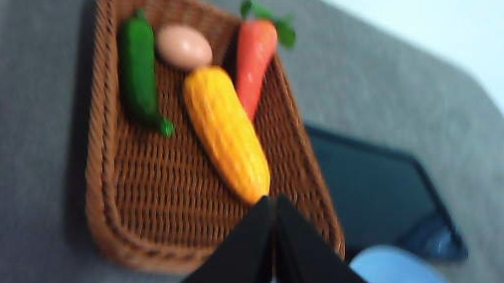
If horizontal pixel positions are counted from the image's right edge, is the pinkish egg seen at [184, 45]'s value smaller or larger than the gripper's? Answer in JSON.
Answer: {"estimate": "larger"}
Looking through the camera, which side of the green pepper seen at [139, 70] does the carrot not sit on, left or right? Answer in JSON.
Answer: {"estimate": "left"}
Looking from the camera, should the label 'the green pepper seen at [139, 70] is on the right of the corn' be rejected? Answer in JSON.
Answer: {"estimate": "yes"}
